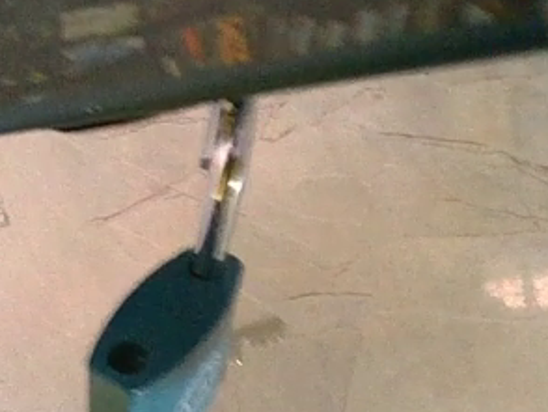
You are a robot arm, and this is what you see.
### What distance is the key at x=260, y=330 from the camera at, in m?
Approx. 0.165 m.

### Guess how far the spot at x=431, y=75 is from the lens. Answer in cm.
Approx. 12.7 cm.

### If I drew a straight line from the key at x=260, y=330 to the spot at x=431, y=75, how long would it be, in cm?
Approx. 6.9 cm.

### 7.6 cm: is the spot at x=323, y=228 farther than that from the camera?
Yes.

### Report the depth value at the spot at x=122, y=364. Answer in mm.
Approx. 91 mm.

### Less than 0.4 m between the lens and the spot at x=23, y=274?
Yes.

